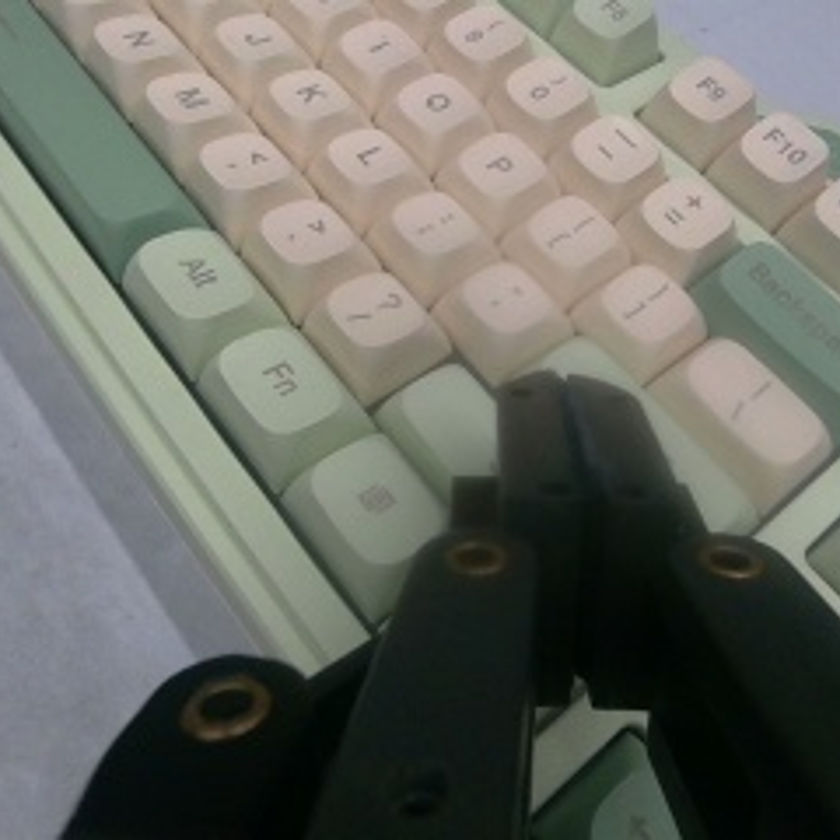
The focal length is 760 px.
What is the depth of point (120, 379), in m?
0.116
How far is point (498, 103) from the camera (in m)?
0.146
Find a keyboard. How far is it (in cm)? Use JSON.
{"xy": [344, 208], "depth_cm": 13.1}
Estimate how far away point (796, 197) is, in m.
0.141
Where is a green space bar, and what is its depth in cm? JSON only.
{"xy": [106, 183], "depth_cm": 12.4}
